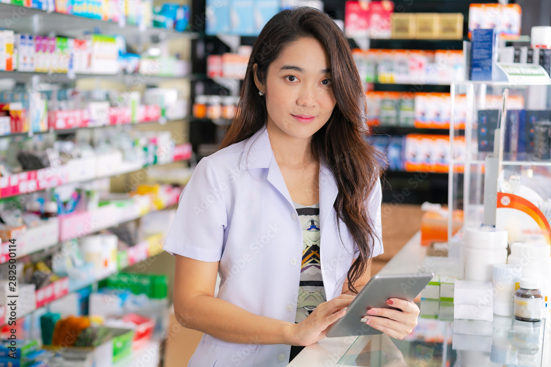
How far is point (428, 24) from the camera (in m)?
4.770
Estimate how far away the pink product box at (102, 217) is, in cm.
354.5
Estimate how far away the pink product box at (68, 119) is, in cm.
313.3
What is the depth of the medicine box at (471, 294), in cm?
159.6
